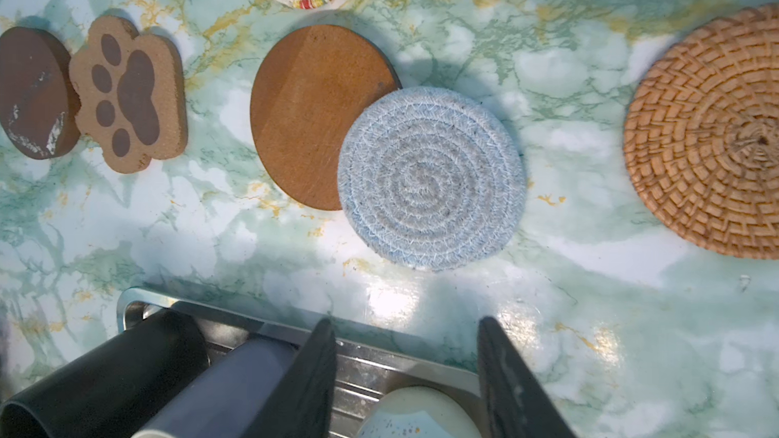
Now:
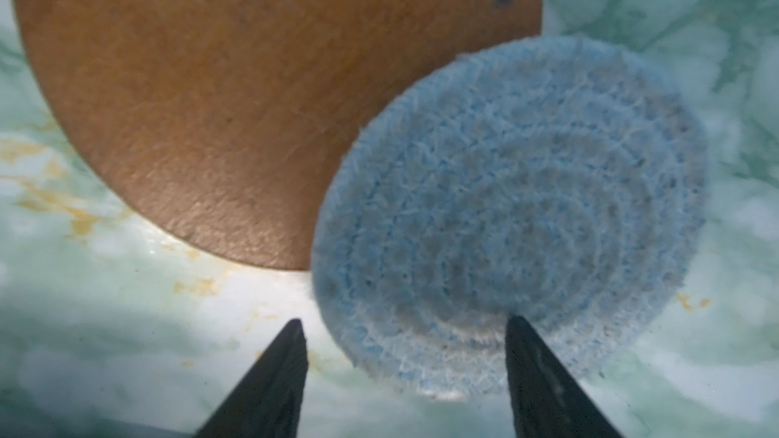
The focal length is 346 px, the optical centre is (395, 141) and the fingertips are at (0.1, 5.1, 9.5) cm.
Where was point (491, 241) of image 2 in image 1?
[403, 176]
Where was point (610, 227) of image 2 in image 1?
[457, 160]
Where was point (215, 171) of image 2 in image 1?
[308, 173]
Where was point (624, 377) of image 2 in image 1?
[536, 258]
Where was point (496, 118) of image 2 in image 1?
[382, 126]
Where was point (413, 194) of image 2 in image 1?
[364, 161]
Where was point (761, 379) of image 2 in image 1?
[641, 250]
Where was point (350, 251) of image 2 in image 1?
[350, 190]
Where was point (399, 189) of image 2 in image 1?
[359, 161]
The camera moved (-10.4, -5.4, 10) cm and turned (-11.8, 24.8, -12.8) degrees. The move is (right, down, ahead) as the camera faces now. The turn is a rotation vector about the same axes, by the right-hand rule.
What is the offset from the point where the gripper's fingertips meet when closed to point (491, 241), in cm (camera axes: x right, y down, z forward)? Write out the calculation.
In image 1: (403, 176)
Lens distortion: small
Without the rotation = (403, 176) rotated by (11.8, -24.8, 12.8) degrees = (245, 87)
Disparity in x = 245 − 491 = -246 px
Pixels from centre = 245 − 395 = -150 px
Depth = (focal length × move right − pixels from centre × move ahead) ÷ disparity = (346 × (-10.4) − (-150) × 10) ÷ (-246) = (-3598.4 − (-1500)) ÷ (-246) = -2098.4 ÷ (-246) = 8.5 cm
Right of the camera ≈ 2.4 cm
Down from the camera ≈ 2.3 cm
From the fingertips = (right, down, depth) − fingertips = (2.4, 2.3, 8.5) − (0.1, 5.1, 9.5) = (2.3, -2.8, -1.0) cm
Between the fingers? no
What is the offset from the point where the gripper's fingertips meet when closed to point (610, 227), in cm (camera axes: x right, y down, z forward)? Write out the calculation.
In image 1: (457, 160)
Lens distortion: small
Without the rotation = (457, 160) rotated by (11.8, -24.8, 12.8) degrees = (308, 84)
Disparity in x = 308 − 610 = -302 px
Pixels from centre = 308 − 395 = -87 px
Depth = (focal length × move right − pixels from centre × move ahead) ÷ disparity = (346 × (-10.4) − (-87) × 10) ÷ (-302) = (-3598.4 − (-870)) ÷ (-302) = -2728.4 ÷ (-302) = 9.0 cm
Right of the camera = (x − centre x) × depth ÷ focal length = (610 − 395) × 9.0 ÷ 346 = 5.6 cm
Down from the camera = (y − centre y) × depth ÷ focal length = (227 − 141) × 9.0 ÷ 346 = 2.2 cm
From the fingertips = (right, down, depth) − fingertips = (5.6, 2.2, 9.0) − (0.1, 5.1, 9.5) = (5.5, -2.9, -0.5) cm
Between the fingers? no
